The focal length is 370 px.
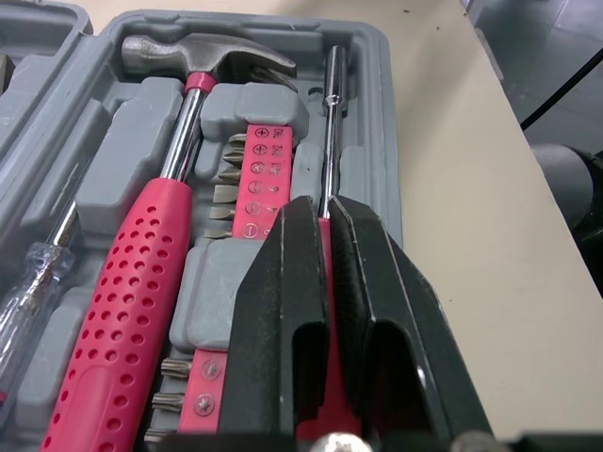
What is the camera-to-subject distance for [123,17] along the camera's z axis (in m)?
0.16

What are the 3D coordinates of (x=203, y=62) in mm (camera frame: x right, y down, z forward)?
(-40, -66, 149)

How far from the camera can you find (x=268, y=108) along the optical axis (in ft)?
0.44

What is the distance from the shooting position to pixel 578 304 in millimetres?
108

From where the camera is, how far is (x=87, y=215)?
113 millimetres

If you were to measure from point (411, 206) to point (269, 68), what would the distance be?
0.08m

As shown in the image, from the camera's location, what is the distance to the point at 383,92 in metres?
0.14

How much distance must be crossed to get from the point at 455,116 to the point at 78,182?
0.474 feet

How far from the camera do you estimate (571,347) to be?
0.331 ft

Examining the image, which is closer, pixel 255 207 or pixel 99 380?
pixel 99 380

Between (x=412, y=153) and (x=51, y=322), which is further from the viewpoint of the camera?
(x=412, y=153)

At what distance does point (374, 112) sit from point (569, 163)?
22.7cm

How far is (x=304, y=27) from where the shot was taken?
159 millimetres

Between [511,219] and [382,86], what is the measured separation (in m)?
0.07

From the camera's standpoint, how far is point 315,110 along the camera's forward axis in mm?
145

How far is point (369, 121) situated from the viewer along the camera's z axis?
0.439 feet

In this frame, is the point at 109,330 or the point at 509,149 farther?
the point at 509,149

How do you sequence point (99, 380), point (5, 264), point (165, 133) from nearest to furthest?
point (99, 380) → point (5, 264) → point (165, 133)

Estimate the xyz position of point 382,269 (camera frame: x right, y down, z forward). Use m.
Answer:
(0.015, 0.008, 0.066)

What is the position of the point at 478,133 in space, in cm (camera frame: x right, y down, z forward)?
(7.1, -3.7, 14.6)

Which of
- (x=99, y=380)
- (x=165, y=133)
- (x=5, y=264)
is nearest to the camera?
(x=99, y=380)

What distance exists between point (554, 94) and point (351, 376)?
0.28 meters

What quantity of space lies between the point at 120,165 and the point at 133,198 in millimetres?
15
